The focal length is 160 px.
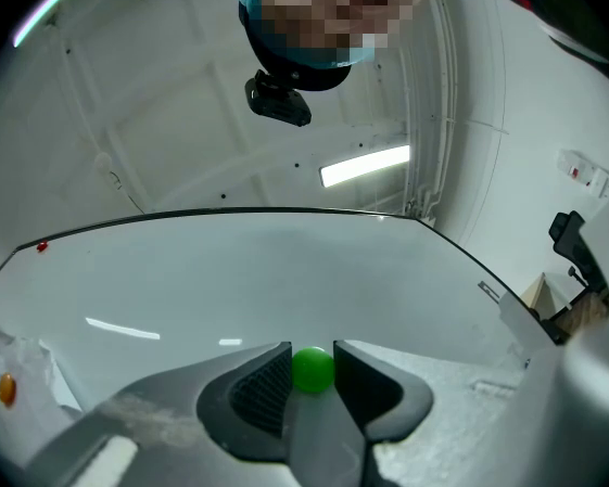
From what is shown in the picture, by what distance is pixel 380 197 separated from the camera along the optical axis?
2.74 metres

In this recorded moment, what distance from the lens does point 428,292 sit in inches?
7.13

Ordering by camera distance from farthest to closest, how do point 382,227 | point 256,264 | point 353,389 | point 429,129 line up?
point 429,129, point 382,227, point 256,264, point 353,389

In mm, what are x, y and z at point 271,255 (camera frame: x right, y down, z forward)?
(-39, 14, 192)

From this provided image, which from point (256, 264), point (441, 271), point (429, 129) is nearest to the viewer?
point (256, 264)

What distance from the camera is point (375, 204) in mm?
2654

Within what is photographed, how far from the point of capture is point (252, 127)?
1.72 meters

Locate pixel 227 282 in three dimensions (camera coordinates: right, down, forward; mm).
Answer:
(-73, 36, 144)

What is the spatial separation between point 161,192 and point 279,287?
243.8cm

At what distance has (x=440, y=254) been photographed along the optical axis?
30.1cm

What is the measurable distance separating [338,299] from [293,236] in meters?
0.12

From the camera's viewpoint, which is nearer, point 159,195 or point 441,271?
point 441,271

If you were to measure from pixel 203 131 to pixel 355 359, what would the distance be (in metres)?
2.36

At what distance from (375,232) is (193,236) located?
0.31 m

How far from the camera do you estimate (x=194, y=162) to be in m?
1.69

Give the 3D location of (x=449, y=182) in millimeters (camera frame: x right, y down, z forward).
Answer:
(2509, -1111, 2221)

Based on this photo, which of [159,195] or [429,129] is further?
[429,129]

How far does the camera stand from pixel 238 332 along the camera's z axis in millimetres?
105

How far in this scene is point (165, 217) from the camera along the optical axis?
0.763 feet

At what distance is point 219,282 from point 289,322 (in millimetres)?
76

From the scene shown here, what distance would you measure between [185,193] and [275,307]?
90.97 inches

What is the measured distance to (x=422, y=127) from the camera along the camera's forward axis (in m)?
1.90

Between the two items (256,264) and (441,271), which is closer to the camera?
(256,264)
